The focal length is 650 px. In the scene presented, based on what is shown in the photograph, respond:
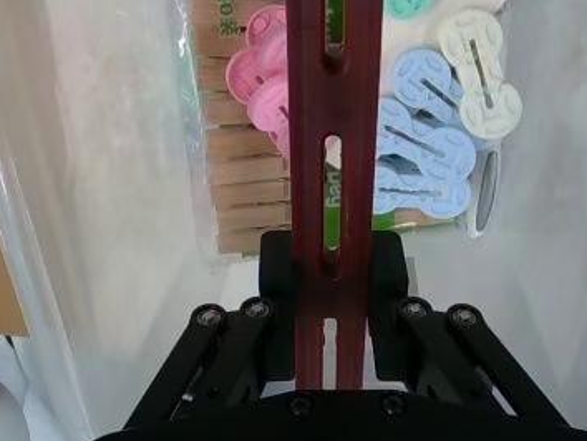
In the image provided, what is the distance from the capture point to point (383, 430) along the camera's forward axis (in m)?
0.120

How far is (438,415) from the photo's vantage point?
12.3 cm

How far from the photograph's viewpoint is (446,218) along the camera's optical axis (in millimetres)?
323

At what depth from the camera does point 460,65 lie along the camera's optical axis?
0.924 feet

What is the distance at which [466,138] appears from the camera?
0.293 meters

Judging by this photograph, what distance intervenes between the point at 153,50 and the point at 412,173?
0.477 ft

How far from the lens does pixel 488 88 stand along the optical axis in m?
0.283

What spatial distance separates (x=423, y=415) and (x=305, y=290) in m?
0.052

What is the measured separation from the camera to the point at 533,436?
11.8 centimetres

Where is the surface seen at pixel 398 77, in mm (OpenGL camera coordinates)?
(47, 64, -289)

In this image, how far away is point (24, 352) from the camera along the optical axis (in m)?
0.721

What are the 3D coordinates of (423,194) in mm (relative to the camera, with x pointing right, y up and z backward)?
(62, 12, -311)

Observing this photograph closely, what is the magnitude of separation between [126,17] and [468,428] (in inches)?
10.69

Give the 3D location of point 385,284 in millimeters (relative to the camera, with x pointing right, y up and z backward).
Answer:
(23, -16, -162)

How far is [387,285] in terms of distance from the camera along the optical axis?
16.2 centimetres
